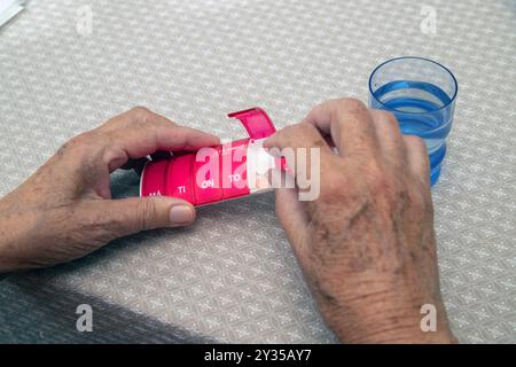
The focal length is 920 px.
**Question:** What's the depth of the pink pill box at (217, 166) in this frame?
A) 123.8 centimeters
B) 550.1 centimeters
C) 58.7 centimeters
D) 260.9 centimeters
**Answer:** C)

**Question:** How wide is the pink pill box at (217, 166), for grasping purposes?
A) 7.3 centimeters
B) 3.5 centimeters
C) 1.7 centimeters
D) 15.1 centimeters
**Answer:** B)

